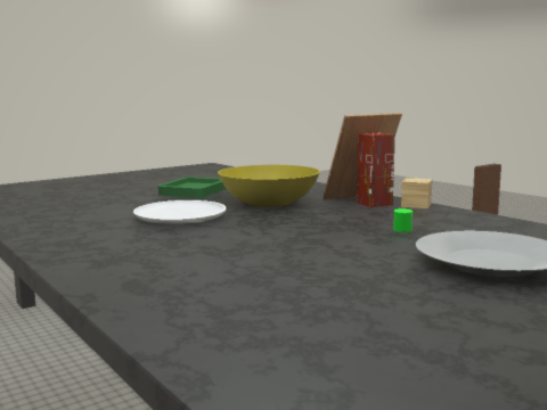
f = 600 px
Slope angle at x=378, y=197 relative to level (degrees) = 90
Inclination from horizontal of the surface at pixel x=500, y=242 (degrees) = 23
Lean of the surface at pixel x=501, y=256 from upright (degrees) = 89
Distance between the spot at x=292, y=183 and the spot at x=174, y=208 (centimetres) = 21.6
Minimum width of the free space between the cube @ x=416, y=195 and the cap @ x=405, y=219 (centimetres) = 15.8
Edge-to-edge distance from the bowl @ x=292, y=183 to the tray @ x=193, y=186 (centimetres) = 5.8
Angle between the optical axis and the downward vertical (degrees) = 79
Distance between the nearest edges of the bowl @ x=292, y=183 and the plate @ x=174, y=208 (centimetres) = 3.7
